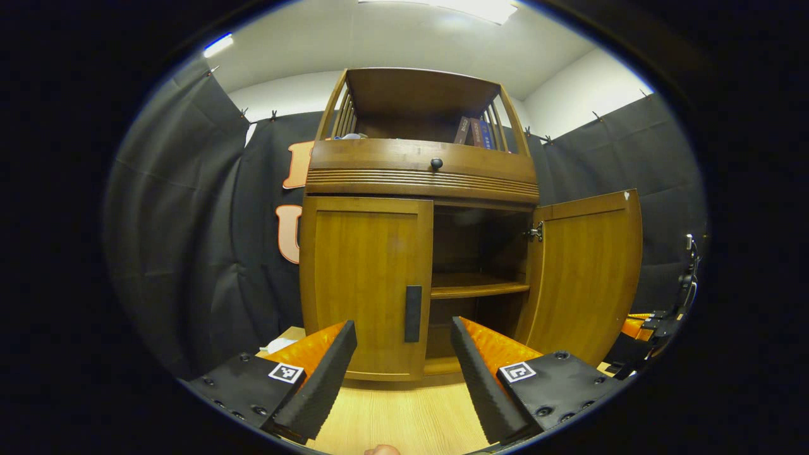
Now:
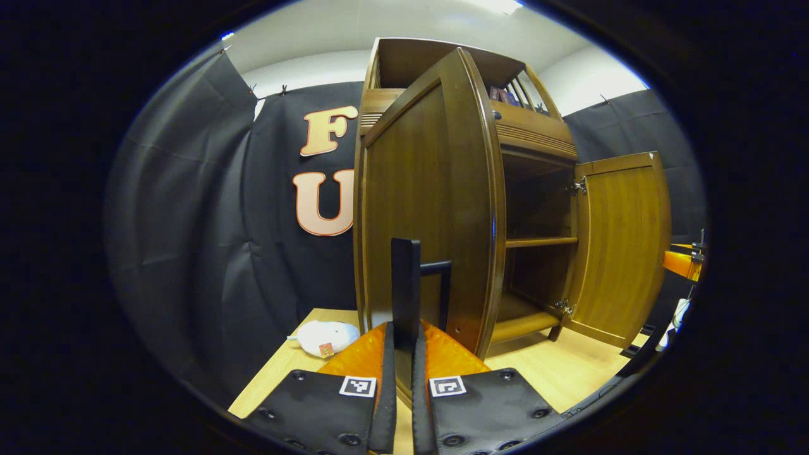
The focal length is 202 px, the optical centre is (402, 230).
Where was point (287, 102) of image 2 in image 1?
[276, 129]
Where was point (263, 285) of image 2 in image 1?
[248, 303]
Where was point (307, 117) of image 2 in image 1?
[291, 148]
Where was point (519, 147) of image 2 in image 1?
[461, 197]
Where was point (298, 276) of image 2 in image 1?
[279, 297]
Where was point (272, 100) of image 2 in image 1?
[262, 126]
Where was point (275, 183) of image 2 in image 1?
[262, 211]
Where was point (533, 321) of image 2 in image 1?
hidden
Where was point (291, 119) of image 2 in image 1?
[277, 148]
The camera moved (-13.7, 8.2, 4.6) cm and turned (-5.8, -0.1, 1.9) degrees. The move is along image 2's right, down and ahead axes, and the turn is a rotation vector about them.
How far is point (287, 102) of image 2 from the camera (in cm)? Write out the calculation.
Match in image 1: (276, 129)
Lens distortion: too large to triangulate
Depth by eye ≈ 84.4 cm
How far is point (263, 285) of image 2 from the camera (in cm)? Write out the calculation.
Match in image 1: (248, 303)
Lens distortion: too large to triangulate
Depth by eye ≈ 78.2 cm
